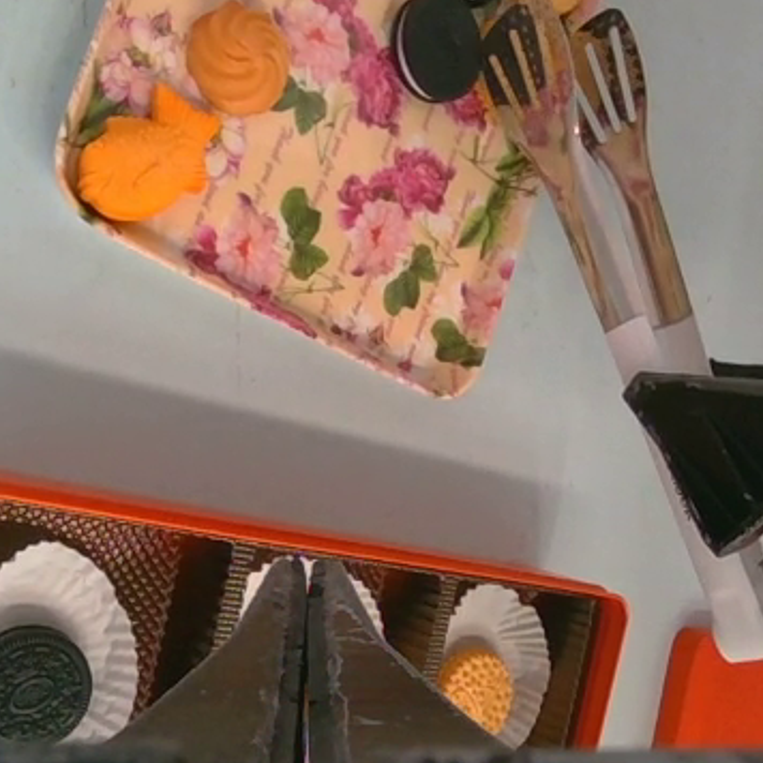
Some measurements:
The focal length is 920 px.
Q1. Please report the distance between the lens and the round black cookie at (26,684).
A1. 0.329 m

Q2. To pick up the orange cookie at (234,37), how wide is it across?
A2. 0.039 m

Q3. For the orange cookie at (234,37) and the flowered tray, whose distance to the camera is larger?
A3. the flowered tray

